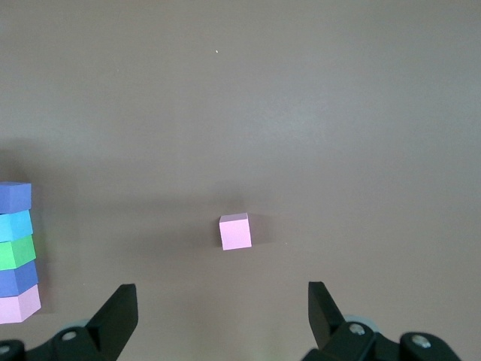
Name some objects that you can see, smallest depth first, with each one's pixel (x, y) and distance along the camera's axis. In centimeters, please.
- pink cube: [234, 229], 60.5 cm
- green cube: [13, 254], 62.0 cm
- blue cube: [15, 197], 62.1 cm
- light blue cube: [13, 226], 62.3 cm
- blue cube: [13, 282], 62.7 cm
- pink cube: [15, 309], 63.3 cm

